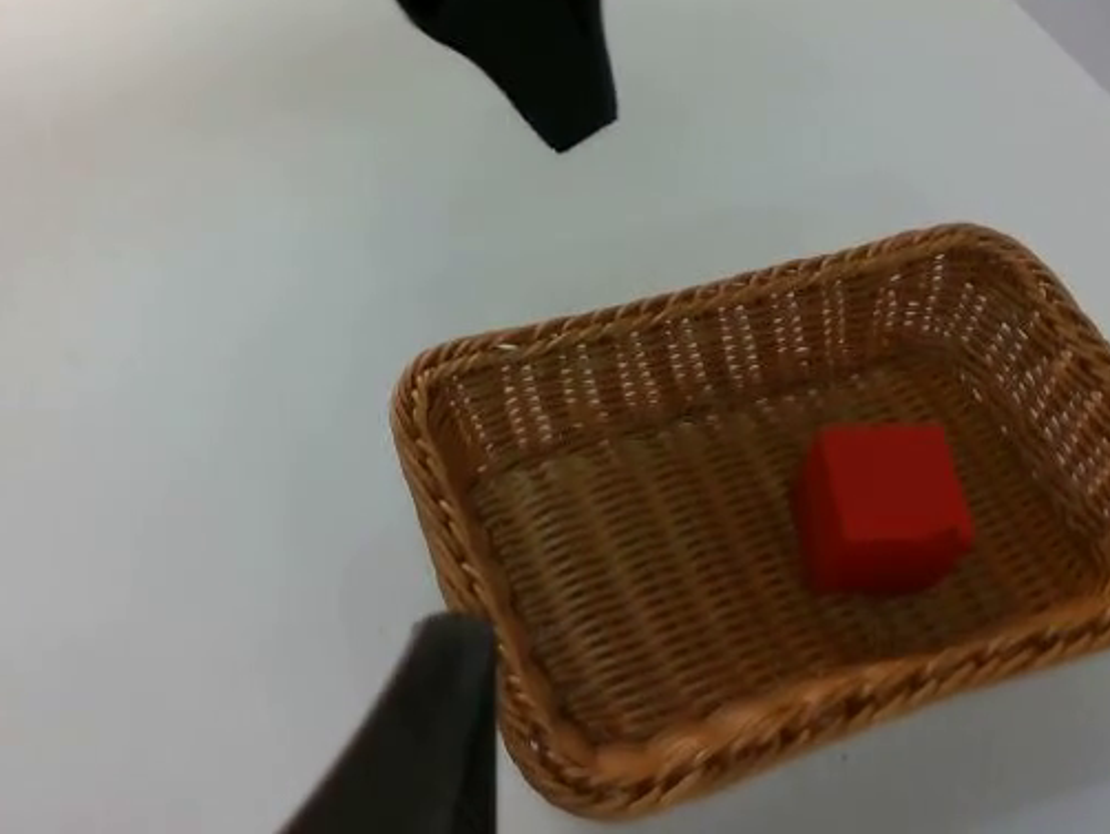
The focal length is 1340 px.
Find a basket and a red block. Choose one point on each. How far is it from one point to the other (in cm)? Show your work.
Basket: at (600, 463), depth ≈ 56.4 cm
Red block: at (881, 507), depth ≈ 50.0 cm
Difference in the image plane ≈ 10.0 cm
Depth difference = 56.4 − 50.0 = 6.4 cm
Straight-line distance = √(difference in the image plane² + depth difference²) = √(10.0² + 6.4²) = 11.9 cm
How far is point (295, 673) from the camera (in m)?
0.52
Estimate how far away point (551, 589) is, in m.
0.53
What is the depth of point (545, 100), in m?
0.37
